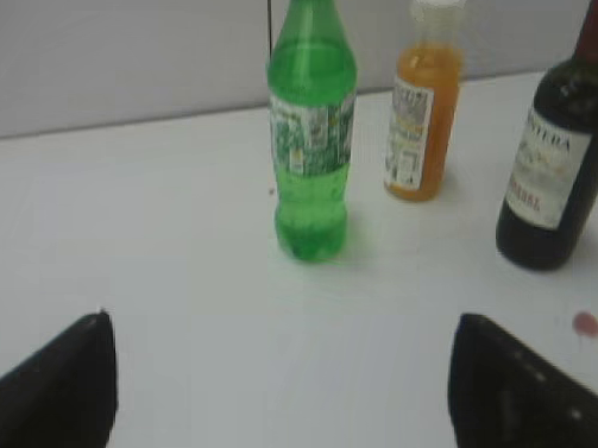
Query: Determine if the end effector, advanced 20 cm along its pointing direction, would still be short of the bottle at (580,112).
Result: Yep.
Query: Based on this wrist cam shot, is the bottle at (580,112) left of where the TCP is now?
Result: Nope.
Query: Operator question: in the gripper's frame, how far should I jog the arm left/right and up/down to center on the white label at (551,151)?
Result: 18.7 cm right and 3.5 cm down.
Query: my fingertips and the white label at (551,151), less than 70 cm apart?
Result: Yep.
